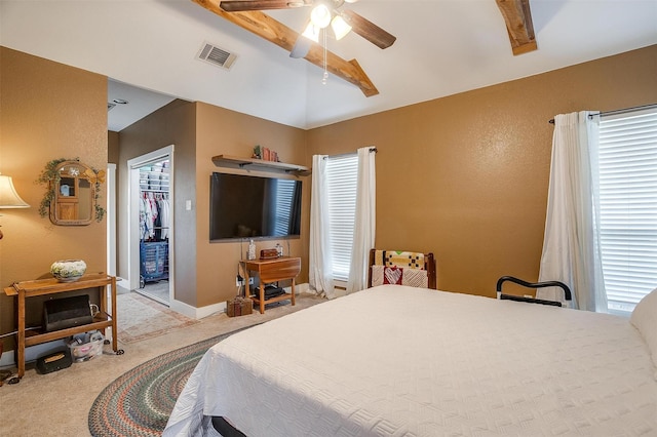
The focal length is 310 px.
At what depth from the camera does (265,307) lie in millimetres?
4219

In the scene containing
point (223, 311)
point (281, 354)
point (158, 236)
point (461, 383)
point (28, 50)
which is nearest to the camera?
point (461, 383)

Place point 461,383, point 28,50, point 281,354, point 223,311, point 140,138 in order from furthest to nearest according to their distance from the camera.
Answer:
1. point 140,138
2. point 223,311
3. point 28,50
4. point 281,354
5. point 461,383

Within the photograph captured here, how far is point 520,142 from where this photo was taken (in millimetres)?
3133

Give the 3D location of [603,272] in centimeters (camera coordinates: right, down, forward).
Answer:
(239, 47, 272)

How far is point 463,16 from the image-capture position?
9.02 ft

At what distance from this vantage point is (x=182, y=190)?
398 cm

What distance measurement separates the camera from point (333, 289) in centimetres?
469

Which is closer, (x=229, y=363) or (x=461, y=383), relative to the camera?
(x=461, y=383)

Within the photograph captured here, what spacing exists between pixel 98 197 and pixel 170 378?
187cm

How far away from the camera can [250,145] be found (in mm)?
4340

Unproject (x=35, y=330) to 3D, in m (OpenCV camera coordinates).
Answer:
(-2.38, 0.91, 2.54)

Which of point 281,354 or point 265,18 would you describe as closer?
point 281,354

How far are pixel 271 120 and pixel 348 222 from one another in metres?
1.86

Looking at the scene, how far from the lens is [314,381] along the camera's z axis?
114 centimetres

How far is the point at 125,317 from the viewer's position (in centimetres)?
385

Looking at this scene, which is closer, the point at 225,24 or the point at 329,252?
the point at 225,24

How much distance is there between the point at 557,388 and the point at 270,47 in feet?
12.1

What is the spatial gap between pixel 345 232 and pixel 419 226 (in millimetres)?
1173

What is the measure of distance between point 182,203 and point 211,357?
9.73 ft

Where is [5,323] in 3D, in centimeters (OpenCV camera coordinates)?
(-262, 85, 254)

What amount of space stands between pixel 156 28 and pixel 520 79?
350 cm

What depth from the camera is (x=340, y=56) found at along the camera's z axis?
357 centimetres
